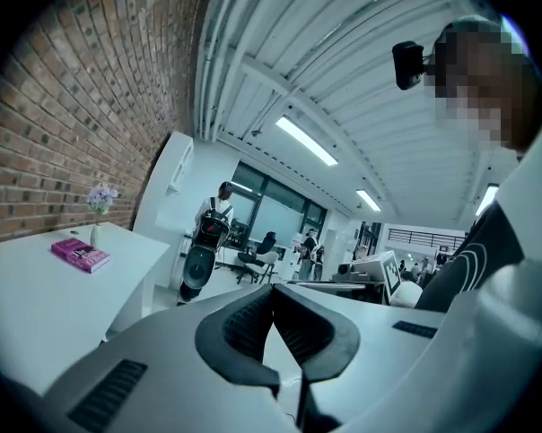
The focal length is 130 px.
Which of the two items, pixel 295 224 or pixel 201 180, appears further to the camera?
pixel 295 224

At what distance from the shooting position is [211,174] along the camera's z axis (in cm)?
285.4

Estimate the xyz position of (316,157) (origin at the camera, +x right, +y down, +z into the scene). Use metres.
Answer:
(1.012, -1.334, 2.827)

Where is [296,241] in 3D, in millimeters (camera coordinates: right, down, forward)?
(722, 710, 3746)

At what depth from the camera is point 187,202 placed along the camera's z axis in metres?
2.621

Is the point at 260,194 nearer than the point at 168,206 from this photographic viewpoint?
No

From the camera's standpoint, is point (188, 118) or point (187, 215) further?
point (187, 215)

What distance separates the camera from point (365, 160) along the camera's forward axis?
2192 millimetres

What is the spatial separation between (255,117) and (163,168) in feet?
6.078

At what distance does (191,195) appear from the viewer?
2.659 meters

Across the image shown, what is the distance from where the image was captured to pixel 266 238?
10.590 feet

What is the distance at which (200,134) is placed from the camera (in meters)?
2.440

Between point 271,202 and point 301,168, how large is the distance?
1291 mm

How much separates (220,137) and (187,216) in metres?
1.970

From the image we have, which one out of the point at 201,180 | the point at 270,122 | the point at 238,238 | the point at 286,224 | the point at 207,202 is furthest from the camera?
the point at 286,224

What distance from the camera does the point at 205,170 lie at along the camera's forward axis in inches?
109.56

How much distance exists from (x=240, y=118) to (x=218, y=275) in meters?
3.175

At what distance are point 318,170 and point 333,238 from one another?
240.5cm

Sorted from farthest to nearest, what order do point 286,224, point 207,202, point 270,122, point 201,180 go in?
point 286,224 → point 201,180 → point 270,122 → point 207,202

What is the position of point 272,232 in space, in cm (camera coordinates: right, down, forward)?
(3.2, 38.9, 323.6)

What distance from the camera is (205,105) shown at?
5.502 feet

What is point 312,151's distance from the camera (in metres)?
2.057

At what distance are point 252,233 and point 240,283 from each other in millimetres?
1542
